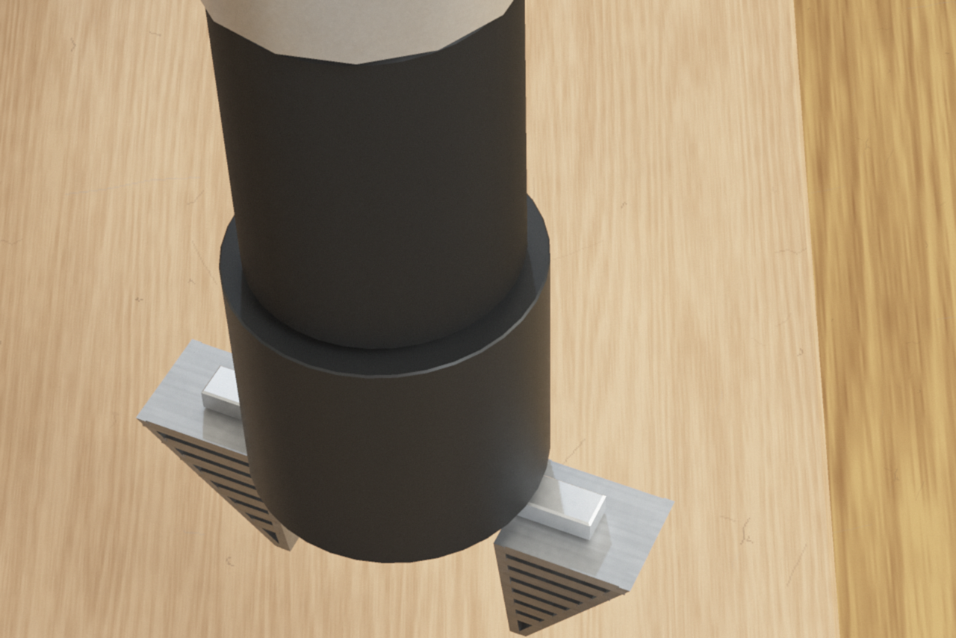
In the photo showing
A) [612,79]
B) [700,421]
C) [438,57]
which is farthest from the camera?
[612,79]

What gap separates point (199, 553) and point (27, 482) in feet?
0.199

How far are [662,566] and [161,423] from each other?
244 mm

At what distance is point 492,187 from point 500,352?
0.133ft

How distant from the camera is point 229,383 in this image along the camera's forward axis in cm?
53.3

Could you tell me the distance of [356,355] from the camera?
17.96 inches

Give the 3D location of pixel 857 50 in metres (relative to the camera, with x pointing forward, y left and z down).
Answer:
(1.670, -0.273, -0.193)

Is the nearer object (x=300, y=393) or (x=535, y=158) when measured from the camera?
(x=300, y=393)

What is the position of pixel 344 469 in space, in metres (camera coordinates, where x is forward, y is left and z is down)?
(0.475, 0.027, 0.031)

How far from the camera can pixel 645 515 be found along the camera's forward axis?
0.512 m

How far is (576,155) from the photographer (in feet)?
2.619

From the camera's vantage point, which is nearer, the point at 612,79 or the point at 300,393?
the point at 300,393

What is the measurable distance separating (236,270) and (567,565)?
0.323 feet

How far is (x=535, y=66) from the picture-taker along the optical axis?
814 millimetres

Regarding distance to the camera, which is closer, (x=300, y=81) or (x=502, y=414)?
(x=300, y=81)

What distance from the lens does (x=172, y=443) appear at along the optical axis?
53.8cm

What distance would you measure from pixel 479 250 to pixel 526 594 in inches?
4.38

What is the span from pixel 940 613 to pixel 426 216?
1.113 m

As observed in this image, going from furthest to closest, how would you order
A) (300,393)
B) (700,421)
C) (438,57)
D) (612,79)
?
(612,79)
(700,421)
(300,393)
(438,57)

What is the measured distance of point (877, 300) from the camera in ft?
5.183

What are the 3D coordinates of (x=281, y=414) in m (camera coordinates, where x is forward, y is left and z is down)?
(0.472, 0.040, 0.019)

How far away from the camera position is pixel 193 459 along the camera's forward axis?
54.1cm

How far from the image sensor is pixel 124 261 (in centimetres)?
77.6
